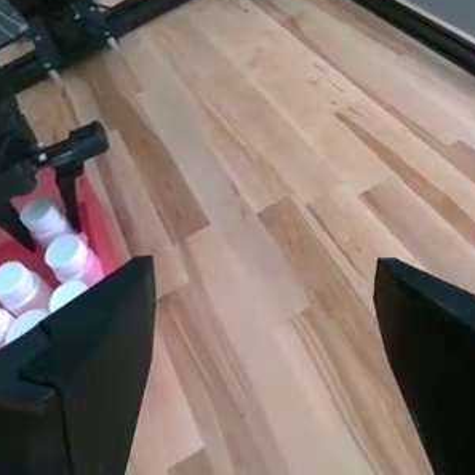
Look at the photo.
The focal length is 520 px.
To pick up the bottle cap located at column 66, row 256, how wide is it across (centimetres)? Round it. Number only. 4
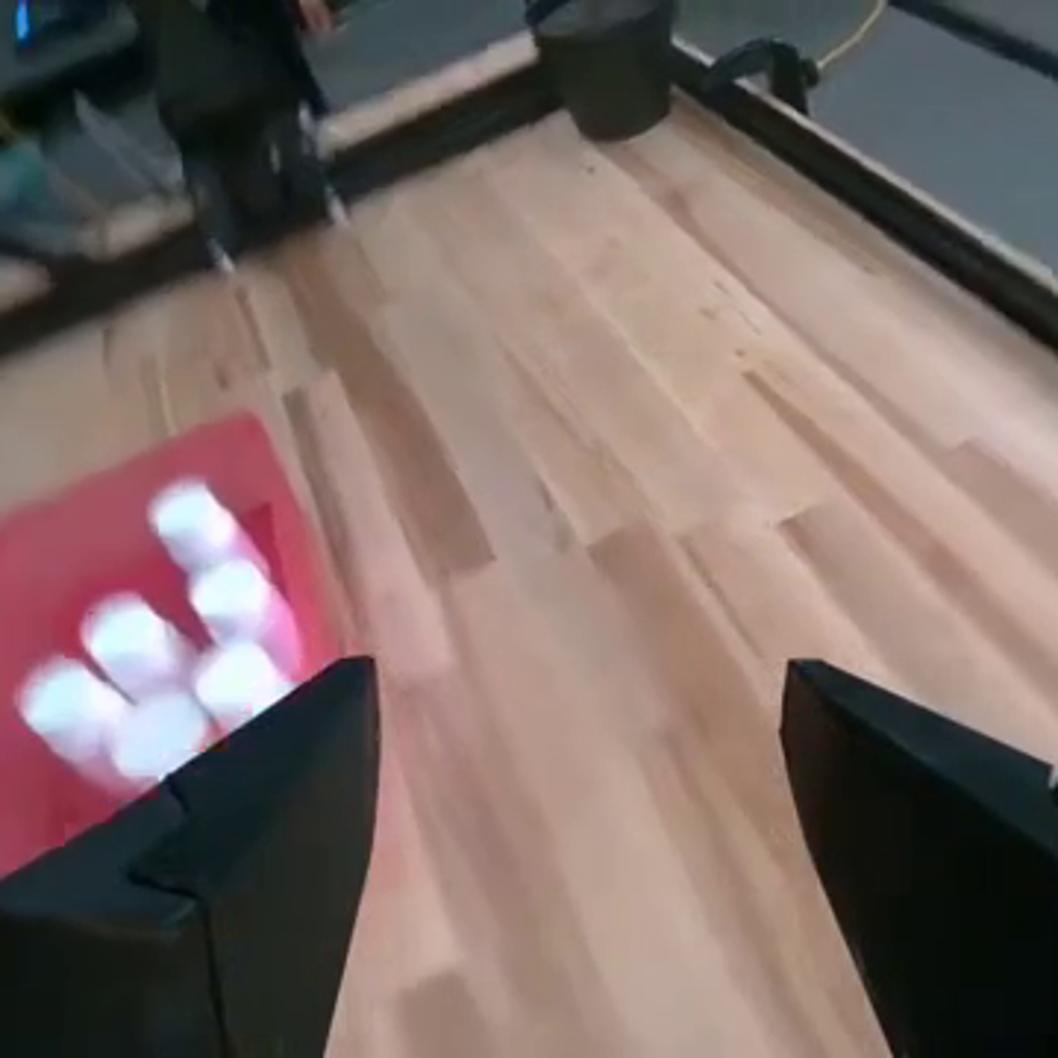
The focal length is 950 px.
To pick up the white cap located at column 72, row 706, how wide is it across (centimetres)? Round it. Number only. 4
